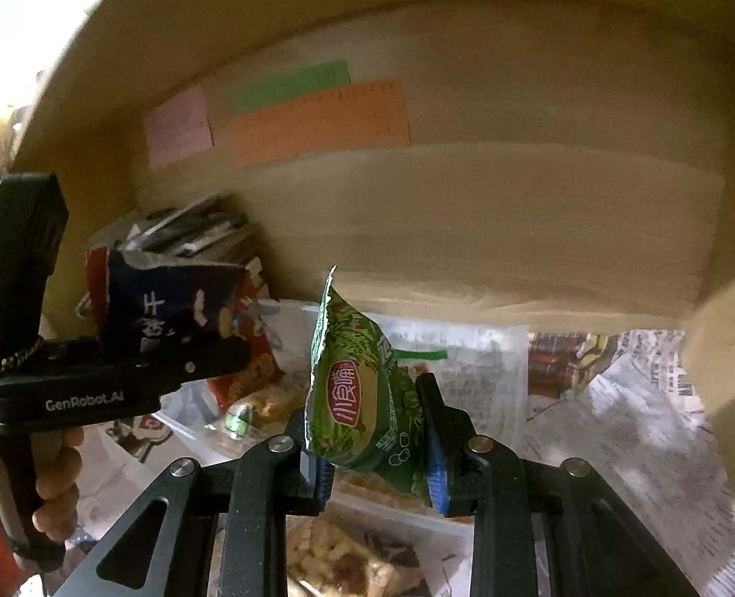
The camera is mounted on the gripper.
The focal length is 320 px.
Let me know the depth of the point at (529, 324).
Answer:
approximately 31.5 centimetres
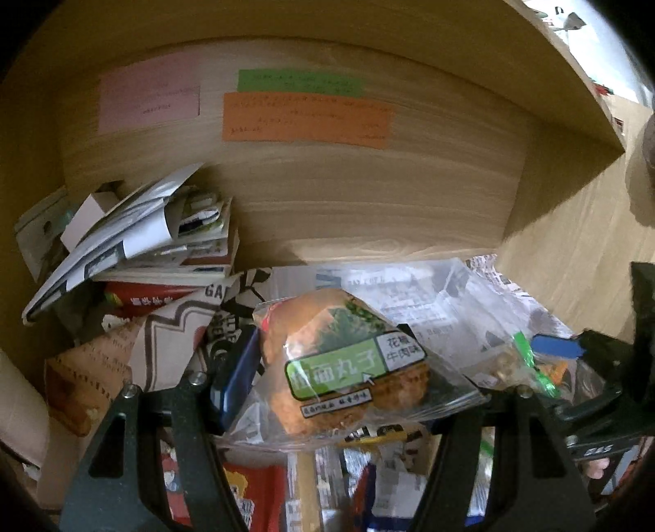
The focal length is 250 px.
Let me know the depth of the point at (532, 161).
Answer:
approximately 33.3 centimetres
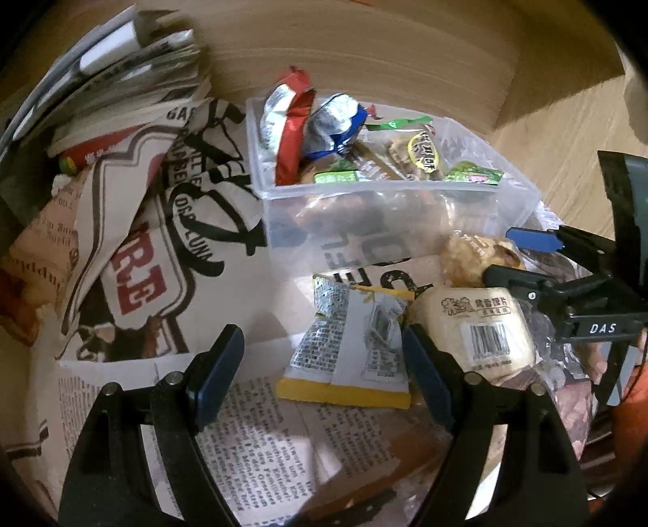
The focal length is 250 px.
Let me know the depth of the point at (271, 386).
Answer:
approximately 11.3 centimetres
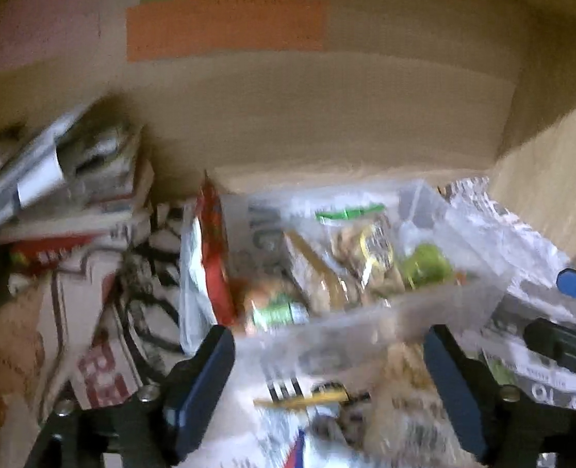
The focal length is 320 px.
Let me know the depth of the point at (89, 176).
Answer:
approximately 21.7 centimetres
